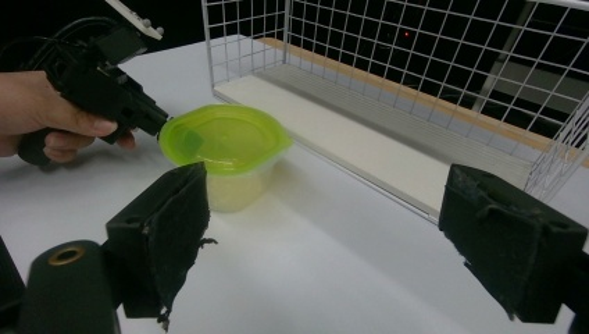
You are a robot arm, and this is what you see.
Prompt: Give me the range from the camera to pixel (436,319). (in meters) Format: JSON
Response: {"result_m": 0.21}

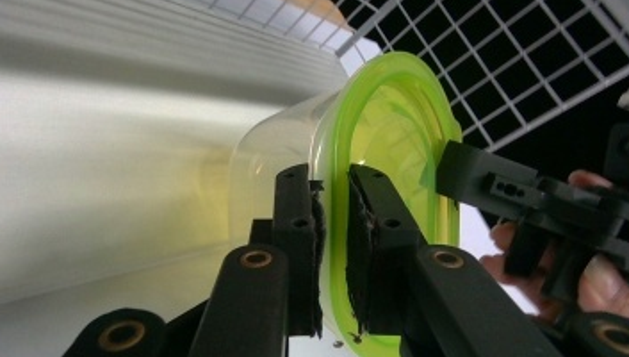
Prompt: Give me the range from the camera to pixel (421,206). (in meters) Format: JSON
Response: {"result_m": 0.16}

